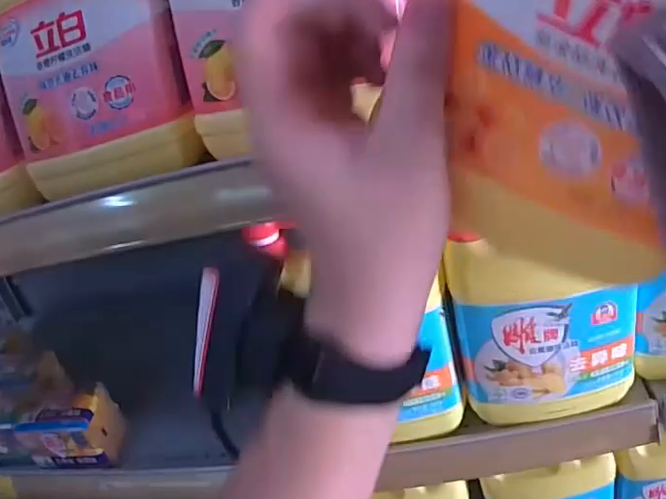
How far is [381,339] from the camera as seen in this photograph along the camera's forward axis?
0.766 feet

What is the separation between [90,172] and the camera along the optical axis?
39.9 centimetres

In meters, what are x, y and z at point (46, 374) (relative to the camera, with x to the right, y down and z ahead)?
(-0.358, 0.142, 0.645)

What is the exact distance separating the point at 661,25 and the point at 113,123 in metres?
0.33

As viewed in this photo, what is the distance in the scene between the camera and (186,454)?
57.1 cm

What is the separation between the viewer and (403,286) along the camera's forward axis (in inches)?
8.84

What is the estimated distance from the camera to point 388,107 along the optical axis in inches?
7.74

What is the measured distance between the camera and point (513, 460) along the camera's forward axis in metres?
0.53

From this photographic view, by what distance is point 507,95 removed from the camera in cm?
19.3

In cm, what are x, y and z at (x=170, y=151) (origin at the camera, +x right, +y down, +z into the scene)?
(-11.1, -6.3, 38.2)

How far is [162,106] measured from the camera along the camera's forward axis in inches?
14.42

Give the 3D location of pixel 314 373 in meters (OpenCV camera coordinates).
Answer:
(-0.009, 0.050, 0.239)

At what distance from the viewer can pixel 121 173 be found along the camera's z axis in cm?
39.4
